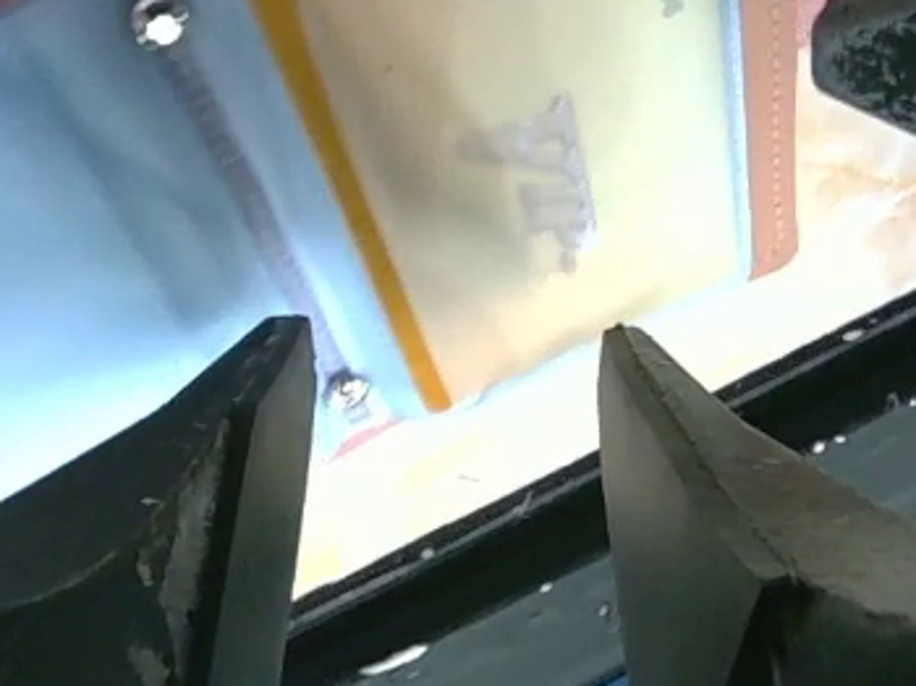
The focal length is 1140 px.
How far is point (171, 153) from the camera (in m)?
0.133
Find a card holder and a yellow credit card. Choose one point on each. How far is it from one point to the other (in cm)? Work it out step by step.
Card holder: at (357, 85), depth: about 13.4 cm
Yellow credit card: at (495, 11), depth: about 13.4 cm
Difference in the image plane: about 1.9 cm
Depth difference = 13.4 - 13.4 = 0.0 cm
Straight-line distance = sqrt(difference in the image plane^2 + depth difference^2) = sqrt(1.9^2 + 0.0^2) = 1.9 cm
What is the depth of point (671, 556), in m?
0.095
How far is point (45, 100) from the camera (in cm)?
12.2
